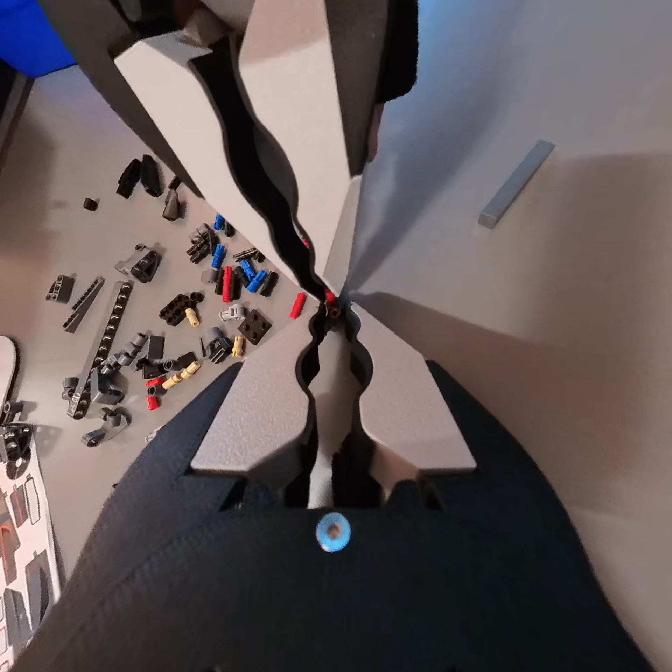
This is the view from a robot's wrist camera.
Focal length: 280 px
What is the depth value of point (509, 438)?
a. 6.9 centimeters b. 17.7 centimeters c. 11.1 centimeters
a

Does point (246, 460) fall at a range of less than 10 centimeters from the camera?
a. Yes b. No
a

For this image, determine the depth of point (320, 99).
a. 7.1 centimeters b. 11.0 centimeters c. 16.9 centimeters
a

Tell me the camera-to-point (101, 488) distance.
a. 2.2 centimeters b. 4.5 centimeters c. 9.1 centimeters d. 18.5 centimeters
d

